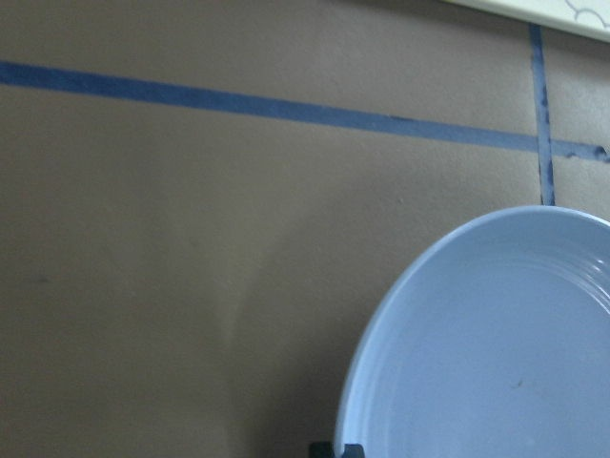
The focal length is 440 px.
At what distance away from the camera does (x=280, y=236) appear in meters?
0.21

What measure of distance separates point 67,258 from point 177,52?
10.5 cm

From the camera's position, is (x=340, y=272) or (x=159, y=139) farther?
(x=340, y=272)

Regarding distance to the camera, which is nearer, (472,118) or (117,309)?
(117,309)

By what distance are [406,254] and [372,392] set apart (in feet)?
0.25

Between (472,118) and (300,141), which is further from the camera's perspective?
(472,118)

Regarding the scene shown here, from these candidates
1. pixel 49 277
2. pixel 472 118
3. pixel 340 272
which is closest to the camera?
pixel 49 277

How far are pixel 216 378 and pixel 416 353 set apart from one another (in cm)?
8.9

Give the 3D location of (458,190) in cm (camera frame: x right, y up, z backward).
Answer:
(8.6, 2.3, -24.8)

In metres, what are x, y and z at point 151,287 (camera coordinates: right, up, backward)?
(-0.065, -0.024, -0.187)

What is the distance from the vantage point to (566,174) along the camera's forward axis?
275 millimetres

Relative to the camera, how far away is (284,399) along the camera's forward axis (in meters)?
0.20

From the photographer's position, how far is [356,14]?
240mm

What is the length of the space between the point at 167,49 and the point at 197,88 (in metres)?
0.02

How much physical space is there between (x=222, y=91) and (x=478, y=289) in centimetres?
15.2

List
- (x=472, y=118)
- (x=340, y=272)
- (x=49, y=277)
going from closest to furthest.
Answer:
1. (x=49, y=277)
2. (x=340, y=272)
3. (x=472, y=118)

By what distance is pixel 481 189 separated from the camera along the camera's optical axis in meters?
0.25

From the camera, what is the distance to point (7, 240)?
173 millimetres

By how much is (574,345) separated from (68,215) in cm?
24.4

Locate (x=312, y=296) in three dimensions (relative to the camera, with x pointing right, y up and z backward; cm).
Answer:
(0.3, -3.1, -21.1)

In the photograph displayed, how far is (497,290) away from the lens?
210 mm

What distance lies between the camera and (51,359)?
17.2cm

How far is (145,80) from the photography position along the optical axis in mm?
199
